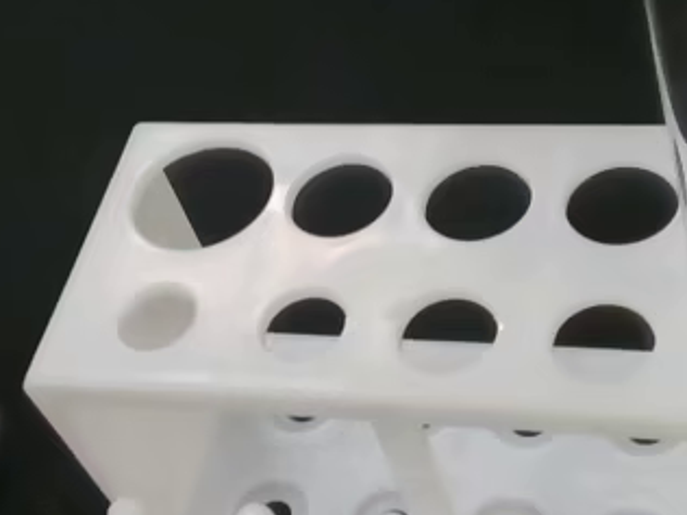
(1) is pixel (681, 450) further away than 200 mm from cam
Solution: yes
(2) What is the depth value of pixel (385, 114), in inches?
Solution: Estimated at 16.3 in.
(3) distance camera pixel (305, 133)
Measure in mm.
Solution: About 284 mm.
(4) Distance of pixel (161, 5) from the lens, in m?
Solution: About 0.474 m.
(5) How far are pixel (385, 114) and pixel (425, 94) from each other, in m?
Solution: It comes to 0.014 m.
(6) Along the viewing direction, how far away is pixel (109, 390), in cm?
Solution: Approximately 25.1 cm.
